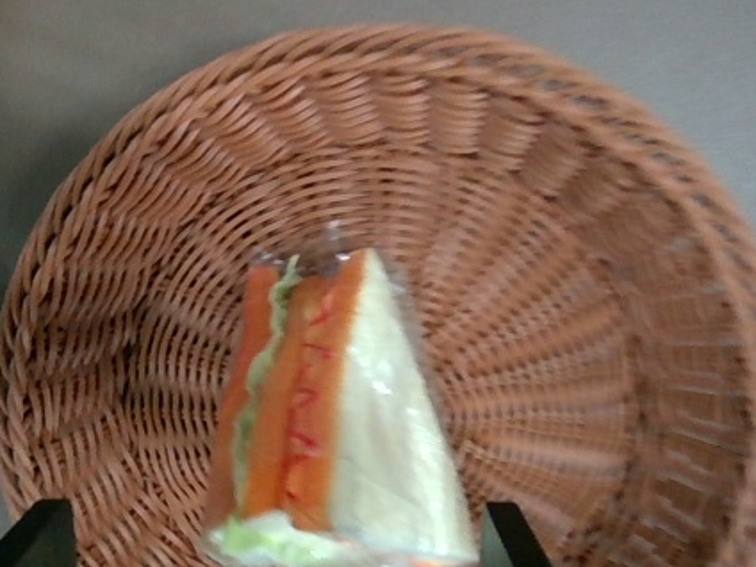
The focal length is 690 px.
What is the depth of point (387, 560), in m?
0.210
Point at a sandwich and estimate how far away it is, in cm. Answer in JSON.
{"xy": [339, 416], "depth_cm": 20.1}
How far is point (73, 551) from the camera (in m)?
0.150
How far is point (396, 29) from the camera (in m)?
0.225
